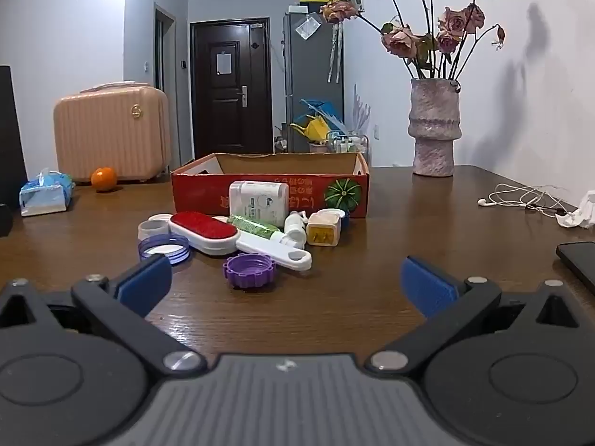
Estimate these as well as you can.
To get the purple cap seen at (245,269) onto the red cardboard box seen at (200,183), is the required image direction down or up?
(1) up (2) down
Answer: 1
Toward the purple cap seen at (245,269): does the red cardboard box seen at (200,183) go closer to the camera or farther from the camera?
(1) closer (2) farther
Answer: 1
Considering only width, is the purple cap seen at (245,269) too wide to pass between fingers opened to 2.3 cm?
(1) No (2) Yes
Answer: 2
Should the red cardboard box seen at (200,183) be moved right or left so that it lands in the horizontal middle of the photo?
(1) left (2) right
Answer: 2
